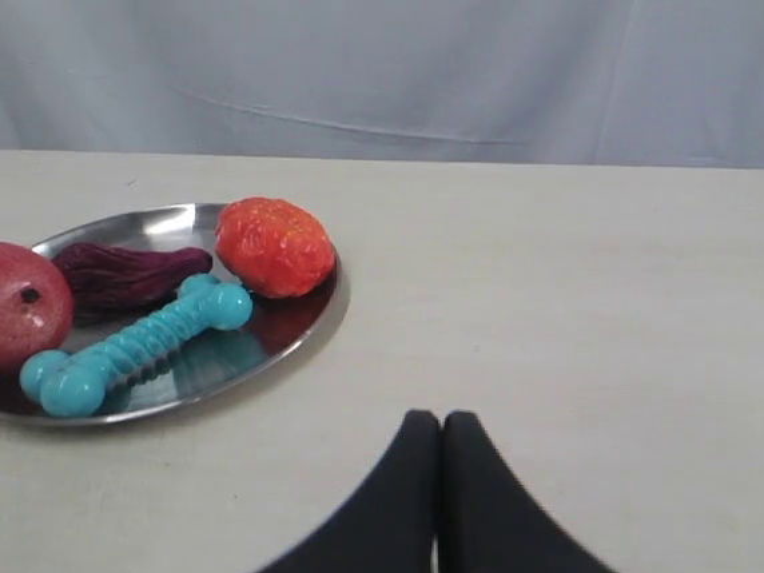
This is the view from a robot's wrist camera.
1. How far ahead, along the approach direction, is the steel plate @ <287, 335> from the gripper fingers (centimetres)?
About 30.1 centimetres.
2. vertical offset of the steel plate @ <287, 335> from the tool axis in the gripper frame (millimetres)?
The up/down move of the end effector in its own frame that lines it up with the steel plate @ <287, 335> is 106 millimetres down.
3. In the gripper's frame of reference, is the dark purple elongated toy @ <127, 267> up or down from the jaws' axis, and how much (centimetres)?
You'd move 7.0 centimetres down.
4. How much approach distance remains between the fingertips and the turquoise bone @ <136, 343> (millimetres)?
272 millimetres forward.
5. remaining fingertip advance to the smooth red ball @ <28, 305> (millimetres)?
I'd say 274 millimetres.
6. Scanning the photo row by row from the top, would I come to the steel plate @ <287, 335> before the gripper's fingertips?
Yes.
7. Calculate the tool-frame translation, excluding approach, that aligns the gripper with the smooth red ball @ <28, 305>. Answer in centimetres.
To center the smooth red ball @ <28, 305> on the tool axis, the gripper moves 23.7 centimetres left and 7.3 centimetres down.
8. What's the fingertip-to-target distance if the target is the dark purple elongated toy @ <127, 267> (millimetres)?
403 millimetres from the fingertips.
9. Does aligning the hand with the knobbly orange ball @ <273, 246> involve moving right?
no
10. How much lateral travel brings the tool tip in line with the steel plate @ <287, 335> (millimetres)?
90 millimetres left or so.
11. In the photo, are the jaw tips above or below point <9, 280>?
The jaw tips appear below point <9, 280> in the photo.
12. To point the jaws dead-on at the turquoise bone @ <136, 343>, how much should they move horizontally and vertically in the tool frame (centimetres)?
The in-plane displacement from the gripper axis to the turquoise bone @ <136, 343> amounts to 17.6 centimetres left and 9.8 centimetres down.
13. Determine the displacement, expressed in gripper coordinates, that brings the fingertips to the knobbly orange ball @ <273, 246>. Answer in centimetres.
Shift 10.5 centimetres left, 5.7 centimetres down and 34.6 centimetres forward.
